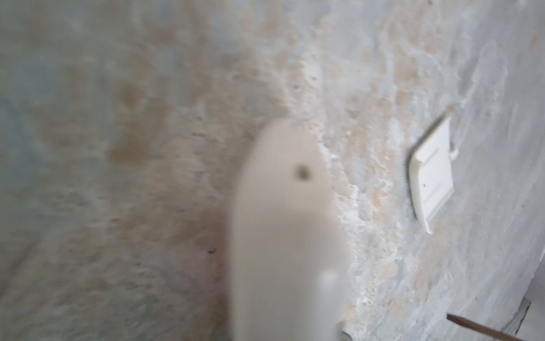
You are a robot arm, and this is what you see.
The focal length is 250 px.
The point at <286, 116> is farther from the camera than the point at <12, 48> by 3.2 centimeters.
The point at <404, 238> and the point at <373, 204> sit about 4.3 centimeters from each other.
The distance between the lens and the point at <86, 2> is 5.0 centimeters.
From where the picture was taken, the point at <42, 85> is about 4.9 centimeters away.
